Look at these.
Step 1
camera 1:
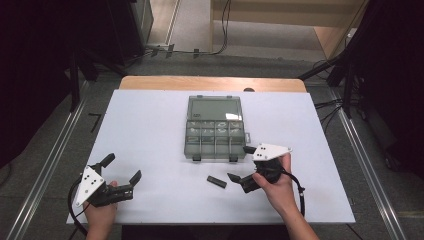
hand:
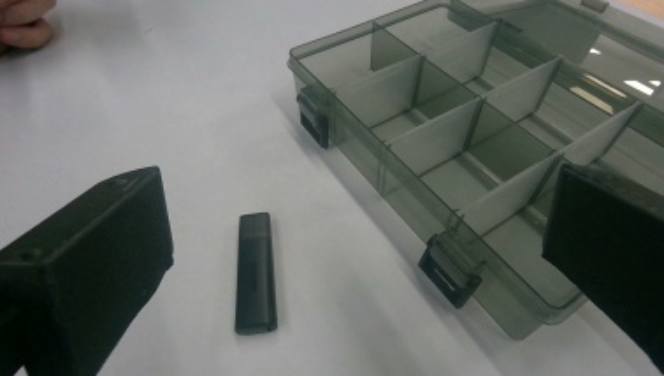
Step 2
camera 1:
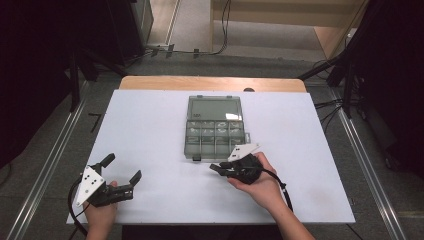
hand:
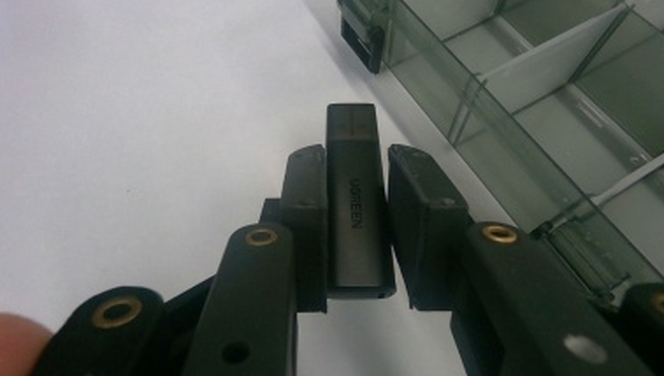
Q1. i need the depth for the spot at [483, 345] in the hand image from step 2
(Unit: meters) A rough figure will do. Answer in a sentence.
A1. In camera coordinates, the spot at [483, 345] in the hand image from step 2 has a depth of 0.06m.

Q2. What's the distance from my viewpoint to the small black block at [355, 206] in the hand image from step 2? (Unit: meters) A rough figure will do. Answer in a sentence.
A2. From the lens, the small black block at [355, 206] in the hand image from step 2 is about 0.10m away.

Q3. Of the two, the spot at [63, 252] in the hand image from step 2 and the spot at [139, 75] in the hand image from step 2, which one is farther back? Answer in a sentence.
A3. Of the pair the spot at [63, 252] in the hand image from step 2 and the spot at [139, 75] in the hand image from step 2, the one farther out is the spot at [139, 75] in the hand image from step 2.

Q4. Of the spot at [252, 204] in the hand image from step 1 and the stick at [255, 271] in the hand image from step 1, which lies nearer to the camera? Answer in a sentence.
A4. Depth-wise, of the spot at [252, 204] in the hand image from step 1 and the stick at [255, 271] in the hand image from step 1, the nearer is the stick at [255, 271] in the hand image from step 1.

